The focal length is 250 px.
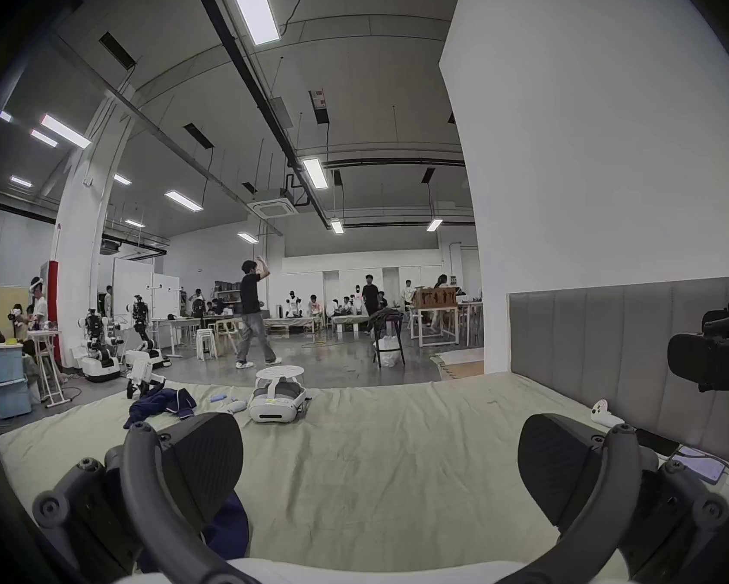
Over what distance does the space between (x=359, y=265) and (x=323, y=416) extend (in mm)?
6827

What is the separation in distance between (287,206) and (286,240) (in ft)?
8.197

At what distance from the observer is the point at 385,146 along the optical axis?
5.555m

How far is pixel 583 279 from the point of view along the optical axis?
595mm

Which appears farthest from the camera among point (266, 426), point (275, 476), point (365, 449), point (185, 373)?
point (185, 373)

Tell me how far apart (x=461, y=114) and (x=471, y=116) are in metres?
0.203

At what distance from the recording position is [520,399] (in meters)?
0.683

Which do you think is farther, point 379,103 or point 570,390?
point 379,103

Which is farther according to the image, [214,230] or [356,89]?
[214,230]

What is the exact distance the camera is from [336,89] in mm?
4021

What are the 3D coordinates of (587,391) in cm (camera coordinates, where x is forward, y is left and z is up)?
(50.7, -69.2, -30.9)

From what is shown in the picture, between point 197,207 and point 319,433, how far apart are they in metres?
6.358

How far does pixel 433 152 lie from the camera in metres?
5.586

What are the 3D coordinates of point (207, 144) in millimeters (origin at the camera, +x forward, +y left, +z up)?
(4700, 4028, 3753)

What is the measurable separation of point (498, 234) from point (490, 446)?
1.120 metres

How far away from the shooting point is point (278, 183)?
22.103ft

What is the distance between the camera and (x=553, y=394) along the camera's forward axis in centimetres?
65.1

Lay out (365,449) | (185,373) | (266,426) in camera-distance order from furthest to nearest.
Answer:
(185,373)
(266,426)
(365,449)

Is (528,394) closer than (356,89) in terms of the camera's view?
Yes

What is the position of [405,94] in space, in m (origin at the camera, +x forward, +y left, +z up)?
(4.152, -0.792, 4.267)

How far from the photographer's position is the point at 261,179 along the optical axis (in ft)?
21.228

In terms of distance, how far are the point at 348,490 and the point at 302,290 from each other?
23.577ft

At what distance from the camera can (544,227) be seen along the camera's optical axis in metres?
0.803
